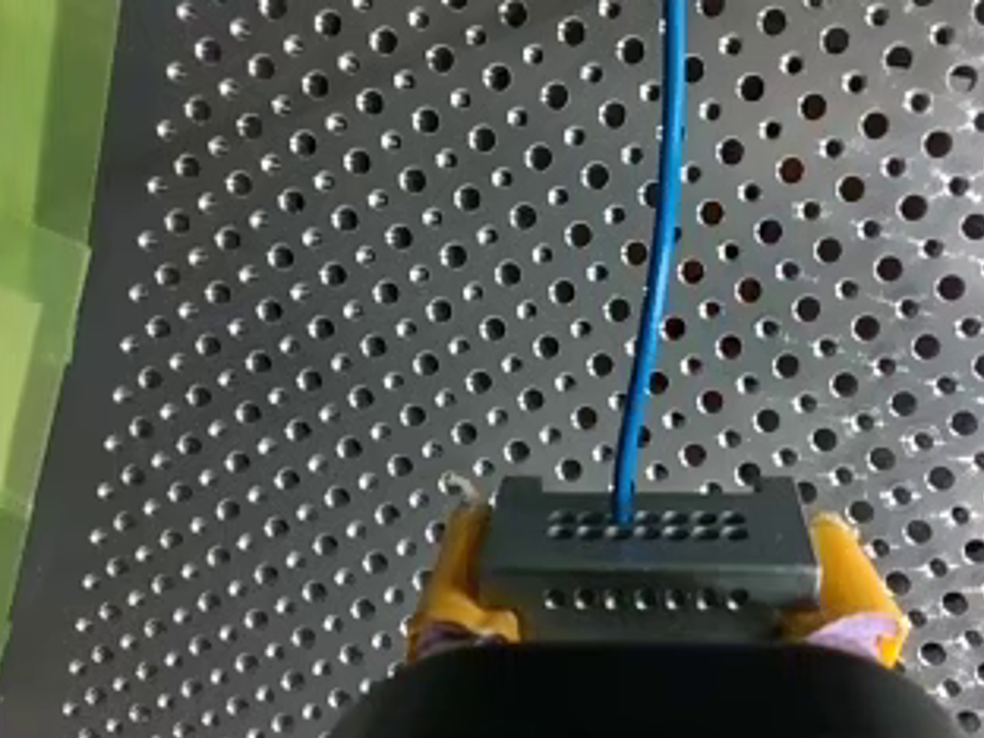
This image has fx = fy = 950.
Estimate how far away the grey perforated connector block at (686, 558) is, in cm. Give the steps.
Physical size ≈ 4.1 cm
Edges: (480, 558), (812, 558)
Apparent size = 812 - 480 = 332 px
Depth = focal length · physical size / apparent size = 950 · 4.1 / 332 = 11.7 cm
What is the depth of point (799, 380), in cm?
31.7
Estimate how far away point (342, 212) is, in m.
0.330
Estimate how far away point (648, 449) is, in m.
0.331
